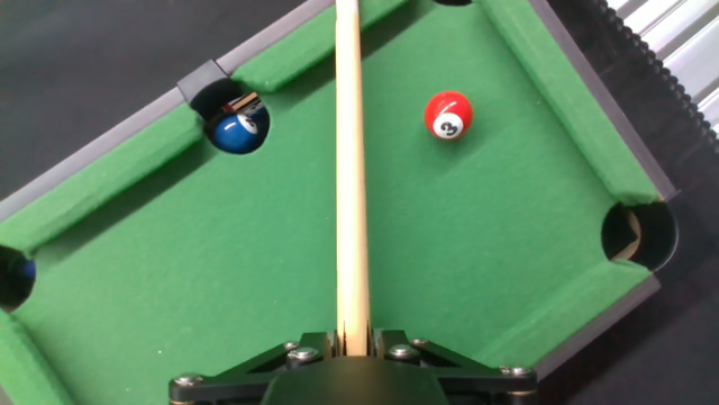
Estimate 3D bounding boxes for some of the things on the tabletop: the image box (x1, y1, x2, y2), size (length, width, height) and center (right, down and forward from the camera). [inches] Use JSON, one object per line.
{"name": "red billiard ball", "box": [425, 91, 473, 140], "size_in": [1.0, 0.9, 0.9], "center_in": [1.8, -1.8, 10.7]}

